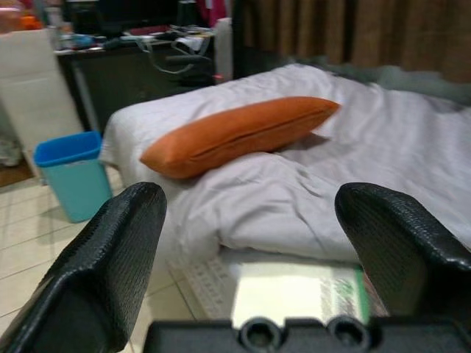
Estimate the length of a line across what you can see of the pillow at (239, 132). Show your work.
Actual span ≈ 11.1 cm
Edges: (232, 109), (246, 153)
Apparent span = √((246 - 232)² + (153 - 109)²) = 46 px
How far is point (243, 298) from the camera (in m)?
0.442
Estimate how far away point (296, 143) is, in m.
0.807
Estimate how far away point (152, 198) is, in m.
0.092
